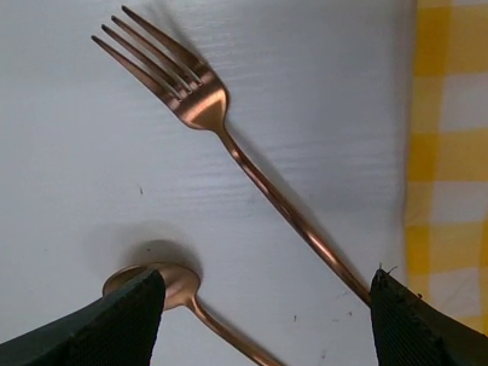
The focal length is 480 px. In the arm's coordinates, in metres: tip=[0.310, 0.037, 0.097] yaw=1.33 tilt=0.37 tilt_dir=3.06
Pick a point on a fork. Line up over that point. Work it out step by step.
Fork: at (248, 168)
Where the gripper would land: (282, 167)
Gap right in the picture ≈ -0.016 m
Gap up in the picture ≈ 0.000 m
Picture right, in the arm's axes = (cos(yaw), sin(yaw)) = (cos(1.33), sin(1.33)) = (0.238, 0.971)
Picture up, in the arm's axes = (-sin(yaw), cos(yaw)) = (-0.971, 0.238)
Move = gap right × picture right + gap up × picture up = -0.016 × (0.238, 0.971) + 0.000 × (-0.971, 0.238) = (-0.004, -0.016) m
New position = tip + move = (0.310, 0.037) + (-0.004, -0.016) = (0.306, 0.021) m
Distance to move = √((-0.004)² + (-0.016)²) = 0.016 m
Already lined up (within 0.02 m)? 0.016 < 0.02, so yes
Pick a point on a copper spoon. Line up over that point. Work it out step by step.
Copper spoon: at (245, 346)
Where the gripper would land: (282, 167)
Gap right in the picture ≈ -0.022 m
Gap up in the picture ≈ -0.120 m
Picture right, in the arm's axes = (cos(yaw), sin(yaw)) = (cos(1.33), sin(1.33)) = (0.238, 0.971)
Picture up, in the arm's axes = (-sin(yaw), cos(yaw)) = (-0.971, 0.238)
Move = gap right × picture right + gap up × picture up = -0.022 × (0.238, 0.971) + (-0.120) × (-0.971, 0.238) = (0.111, -0.050) m
New position = tip + move = (0.310, 0.037) + (0.111, -0.050) = (0.421, -0.013) m
Distance to move = √(0.111² + (-0.050)²) = 0.122 m
Already lined up (within 0.02 m)? 0.122 ≥ 0.02, so no
